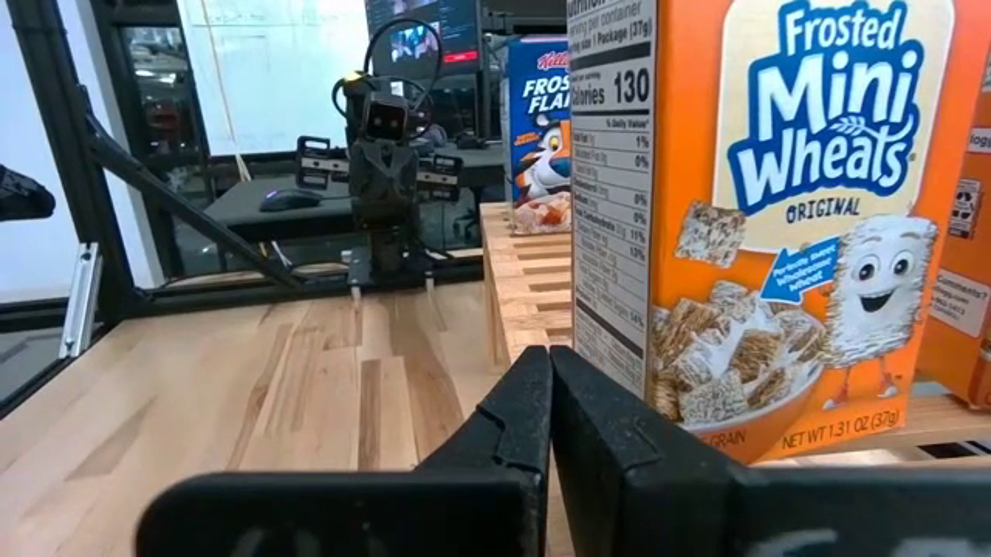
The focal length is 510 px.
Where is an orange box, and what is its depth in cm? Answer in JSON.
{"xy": [771, 113], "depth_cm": 9.0}
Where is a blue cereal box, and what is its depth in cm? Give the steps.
Pixel: (534, 56)
Opposite edges: (536, 37), (536, 232)
Span in pixels = 232 - 37 = 195 px
Actual span ≈ 12.0 cm
Depth = focal length · actual span / span in pixels = 510 · 12.0 / 195 = 31.4 cm
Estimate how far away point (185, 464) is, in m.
0.39
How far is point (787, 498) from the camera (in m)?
0.03
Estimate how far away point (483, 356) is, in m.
0.55
